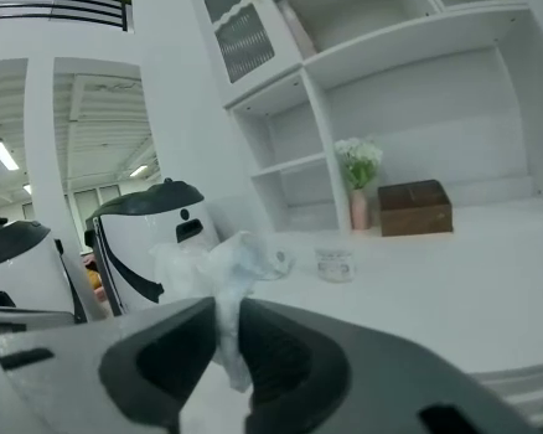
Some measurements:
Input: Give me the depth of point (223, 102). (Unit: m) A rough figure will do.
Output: Roughly 0.56m.
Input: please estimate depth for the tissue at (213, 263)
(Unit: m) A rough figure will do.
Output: It's about 0.11m away.
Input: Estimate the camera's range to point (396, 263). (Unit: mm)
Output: About 360mm from the camera.
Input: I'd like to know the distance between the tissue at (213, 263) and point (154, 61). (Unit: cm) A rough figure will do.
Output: Close to 176cm.
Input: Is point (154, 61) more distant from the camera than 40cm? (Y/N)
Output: Y
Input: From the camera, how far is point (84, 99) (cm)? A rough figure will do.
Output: I'd say 126cm.
